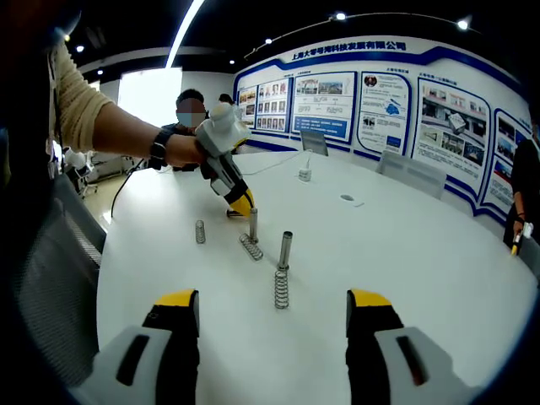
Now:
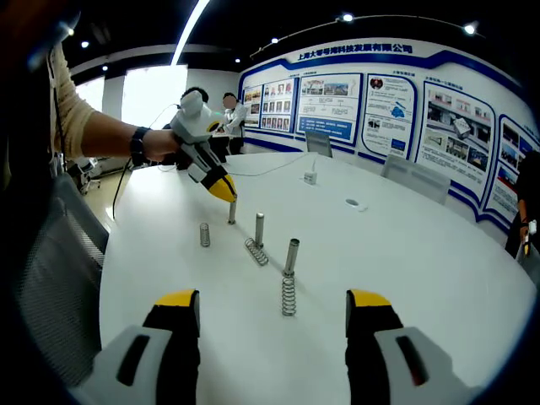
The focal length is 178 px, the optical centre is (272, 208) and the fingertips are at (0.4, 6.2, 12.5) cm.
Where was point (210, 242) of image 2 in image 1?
[205, 239]
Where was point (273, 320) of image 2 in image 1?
[268, 315]
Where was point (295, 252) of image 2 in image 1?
[289, 245]
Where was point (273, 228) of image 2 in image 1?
[269, 223]
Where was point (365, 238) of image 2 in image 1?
[361, 232]
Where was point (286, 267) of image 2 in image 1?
[280, 260]
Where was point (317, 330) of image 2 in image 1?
[312, 323]
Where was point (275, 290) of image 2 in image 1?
[269, 284]
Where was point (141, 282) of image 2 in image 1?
[139, 280]
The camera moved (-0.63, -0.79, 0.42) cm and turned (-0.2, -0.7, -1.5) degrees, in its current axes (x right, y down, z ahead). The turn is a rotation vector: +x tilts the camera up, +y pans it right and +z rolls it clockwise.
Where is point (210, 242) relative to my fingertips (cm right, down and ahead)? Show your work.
Same point in image 1: (205, 239)
Lens distortion: small
With the camera's turn undone = (205, 239) rotated by (0.2, 0.7, 1.5) degrees = (207, 236)
Disparity in y = 236 - 242 = -6 px, too small to triangulate
Depth ≈ 27.3 cm
Right of the camera ≈ -10.2 cm
Down from the camera ≈ 5.5 cm
From the fingertips = (right, down, depth) - fingertips = (-10.2, 5.5, 27.3) - (0.4, 6.2, 12.5) = (-10.6, -0.7, 14.8) cm
If I closed now, would that point be between the fingertips? no
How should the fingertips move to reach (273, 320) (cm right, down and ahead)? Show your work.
Same point in image 1: (268, 315)
Lens distortion: too large to triangulate
Depth ≈ 16.6 cm
Right of the camera ≈ 0.1 cm
Down from the camera ≈ 12.1 cm
From the fingertips = (right, down, depth) - fingertips = (0.1, 12.1, 16.6) - (0.4, 6.2, 12.5) = (-0.3, 5.9, 4.1) cm
If I closed now, would that point be between the fingertips? no
